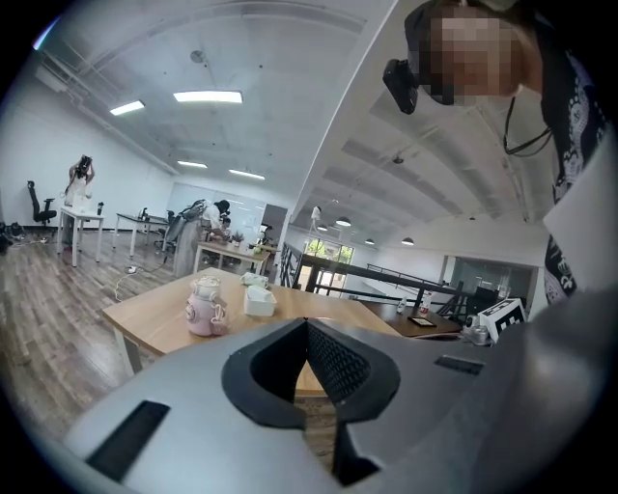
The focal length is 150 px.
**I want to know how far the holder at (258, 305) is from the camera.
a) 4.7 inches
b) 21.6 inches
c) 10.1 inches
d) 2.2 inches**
b) 21.6 inches

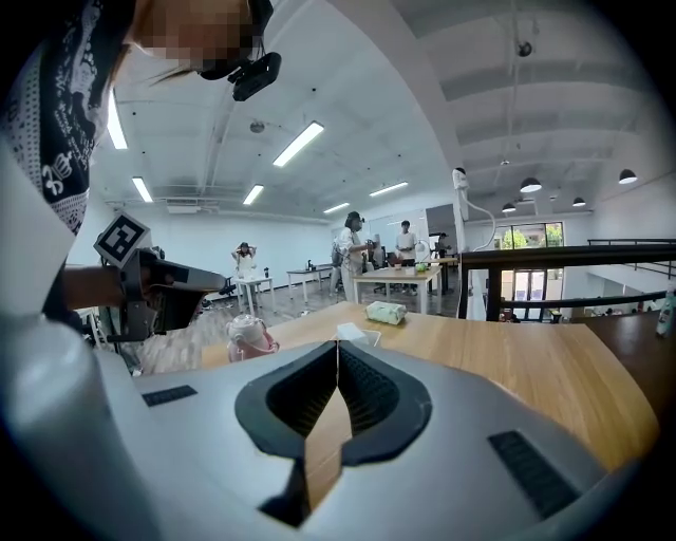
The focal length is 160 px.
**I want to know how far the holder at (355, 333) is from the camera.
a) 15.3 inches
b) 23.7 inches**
a) 15.3 inches

